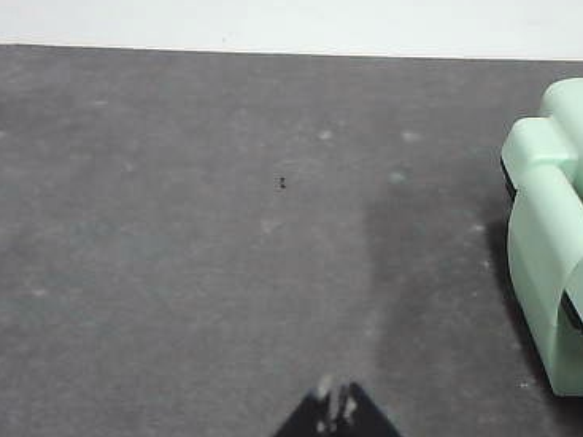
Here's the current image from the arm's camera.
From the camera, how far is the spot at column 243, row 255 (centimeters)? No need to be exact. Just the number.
40
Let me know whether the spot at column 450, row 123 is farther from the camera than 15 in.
yes
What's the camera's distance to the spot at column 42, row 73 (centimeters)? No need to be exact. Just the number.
66
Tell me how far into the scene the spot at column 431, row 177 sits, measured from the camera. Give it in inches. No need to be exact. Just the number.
19
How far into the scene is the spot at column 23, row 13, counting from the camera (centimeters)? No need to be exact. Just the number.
70
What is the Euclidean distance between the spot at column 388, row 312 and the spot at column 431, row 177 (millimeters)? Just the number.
155
